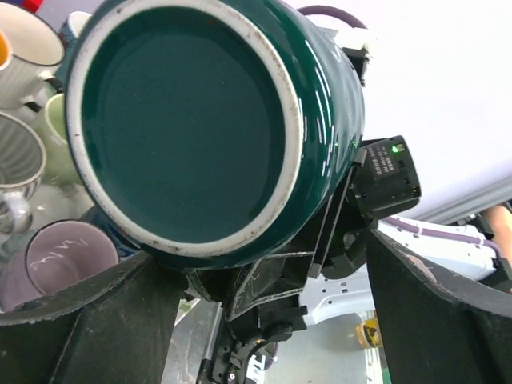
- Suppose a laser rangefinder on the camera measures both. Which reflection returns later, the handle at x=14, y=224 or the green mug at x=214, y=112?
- the handle
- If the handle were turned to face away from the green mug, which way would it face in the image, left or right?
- left
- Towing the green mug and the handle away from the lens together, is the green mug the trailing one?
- yes
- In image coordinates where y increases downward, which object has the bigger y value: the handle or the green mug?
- the handle
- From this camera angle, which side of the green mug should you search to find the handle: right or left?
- left
